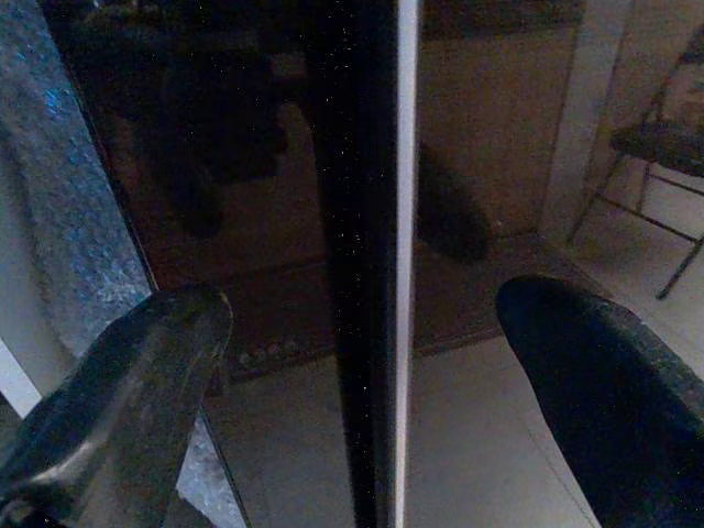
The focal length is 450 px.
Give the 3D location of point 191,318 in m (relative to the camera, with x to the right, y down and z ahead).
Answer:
(-0.029, 0.011, 0.080)

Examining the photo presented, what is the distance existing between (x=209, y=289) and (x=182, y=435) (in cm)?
3.2

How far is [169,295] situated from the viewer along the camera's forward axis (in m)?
0.087

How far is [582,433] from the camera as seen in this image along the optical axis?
7.2 cm

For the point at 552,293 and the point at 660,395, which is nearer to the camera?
the point at 660,395

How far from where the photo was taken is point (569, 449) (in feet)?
0.252

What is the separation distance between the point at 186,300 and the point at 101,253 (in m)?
0.112

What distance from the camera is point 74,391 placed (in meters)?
0.060

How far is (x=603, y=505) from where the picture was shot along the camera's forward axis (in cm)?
6.9

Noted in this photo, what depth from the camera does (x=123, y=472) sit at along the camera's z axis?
0.059 meters

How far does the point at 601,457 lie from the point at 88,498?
0.235ft

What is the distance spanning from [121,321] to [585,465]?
8.0cm

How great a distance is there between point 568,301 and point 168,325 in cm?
7.1

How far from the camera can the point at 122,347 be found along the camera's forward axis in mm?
67

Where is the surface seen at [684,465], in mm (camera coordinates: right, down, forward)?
(42, 26, 56)

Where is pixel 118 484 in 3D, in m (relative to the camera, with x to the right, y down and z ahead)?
(-0.031, 0.030, 0.058)

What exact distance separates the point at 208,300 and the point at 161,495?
36mm

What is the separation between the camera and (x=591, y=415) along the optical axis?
6.9cm

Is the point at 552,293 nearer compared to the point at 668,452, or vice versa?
the point at 668,452

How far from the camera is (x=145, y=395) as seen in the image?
63 millimetres
